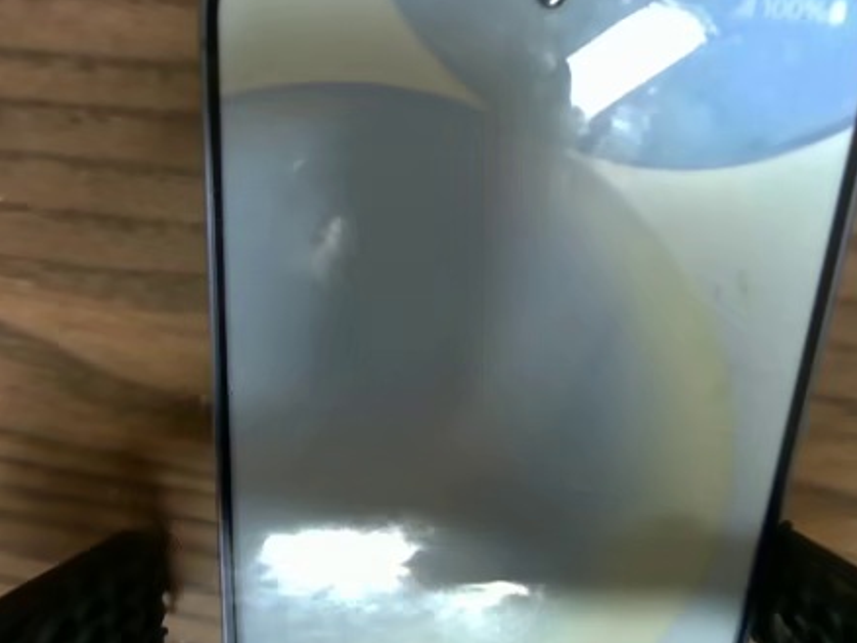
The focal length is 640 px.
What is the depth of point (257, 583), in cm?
9.6
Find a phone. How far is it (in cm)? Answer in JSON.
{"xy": [537, 172], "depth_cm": 7.9}
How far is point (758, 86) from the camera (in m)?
0.076
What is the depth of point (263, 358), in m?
0.086
